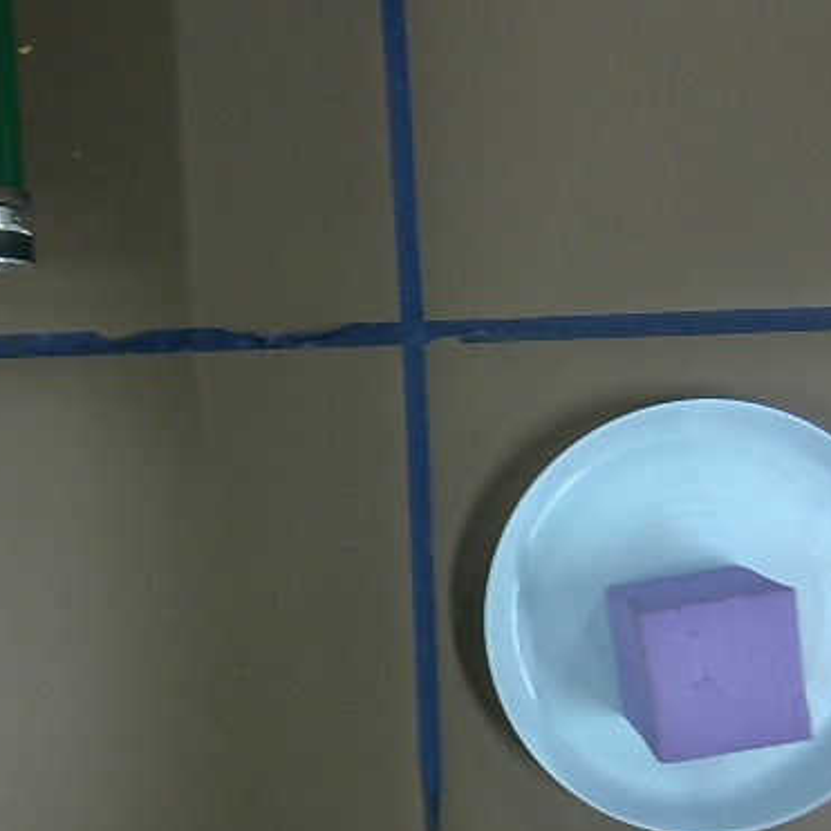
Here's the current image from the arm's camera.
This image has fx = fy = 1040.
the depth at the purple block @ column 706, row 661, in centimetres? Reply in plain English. Looking through the camera, the purple block @ column 706, row 661 is about 40.3 centimetres away.
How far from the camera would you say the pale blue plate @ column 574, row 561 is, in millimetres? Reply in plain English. Relative to the camera, the pale blue plate @ column 574, row 561 sits at a depth of 452 millimetres.
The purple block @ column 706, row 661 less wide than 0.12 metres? yes
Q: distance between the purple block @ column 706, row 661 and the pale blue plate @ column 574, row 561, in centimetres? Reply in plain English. The pale blue plate @ column 574, row 561 lies at a distance from the purple block @ column 706, row 661 of about 7.6 centimetres.
